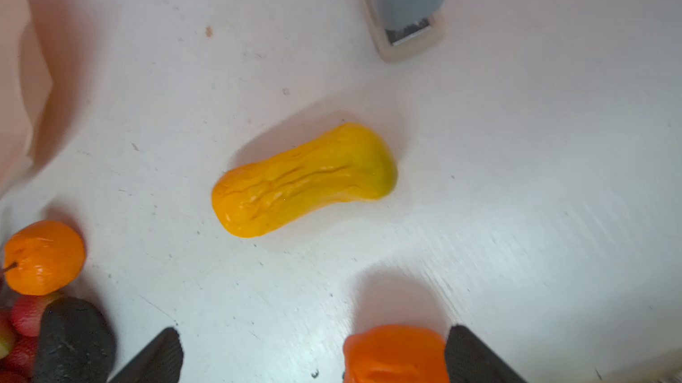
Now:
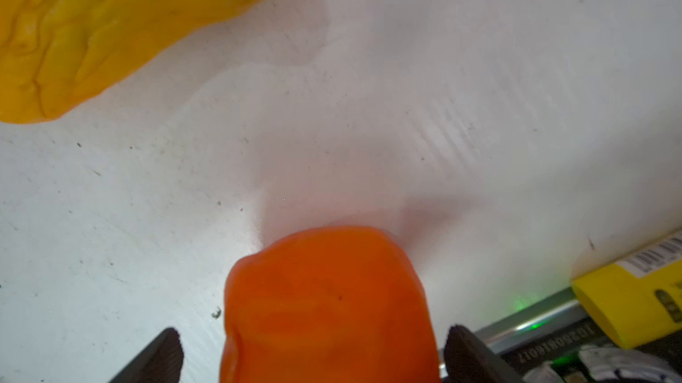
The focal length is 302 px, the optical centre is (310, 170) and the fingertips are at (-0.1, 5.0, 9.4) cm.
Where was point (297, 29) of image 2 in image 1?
[394, 204]
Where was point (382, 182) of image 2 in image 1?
[440, 301]
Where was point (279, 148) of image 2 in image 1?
[375, 267]
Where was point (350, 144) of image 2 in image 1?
[420, 273]
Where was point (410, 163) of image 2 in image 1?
[460, 292]
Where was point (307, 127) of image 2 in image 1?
[394, 258]
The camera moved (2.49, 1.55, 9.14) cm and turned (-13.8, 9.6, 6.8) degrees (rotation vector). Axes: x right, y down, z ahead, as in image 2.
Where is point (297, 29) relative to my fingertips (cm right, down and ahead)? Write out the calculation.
In image 1: (394, 204)
Lens distortion: small, but non-square pixels can throw off triangulation
Depth ~ 10.9 cm
Right of the camera ~ -0.5 cm
Down from the camera ~ -4.8 cm
From the fingertips = (right, down, depth) - fingertips = (-0.5, -4.8, 10.9) - (-0.1, 5.0, 9.4) = (-0.4, -9.8, 1.5) cm
Would the fingertips close on that exact spot? no
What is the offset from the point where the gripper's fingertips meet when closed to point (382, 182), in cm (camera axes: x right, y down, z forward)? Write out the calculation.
In image 1: (440, 301)
Lens distortion: small, but non-square pixels can throw off triangulation
Depth ~ 12.4 cm
Right of the camera = (x - centre x) * depth / focal length = (382 - 310) * 12.4 / 302 = 3.0 cm
Down from the camera = (y - centre y) * depth / focal length = (182 - 170) * 12.4 / 302 = 0.5 cm
From the fingertips = (right, down, depth) - fingertips = (3.0, 0.5, 12.4) - (-0.1, 5.0, 9.4) = (3.1, -4.5, 3.0) cm
Would the fingertips close on that exact spot? no
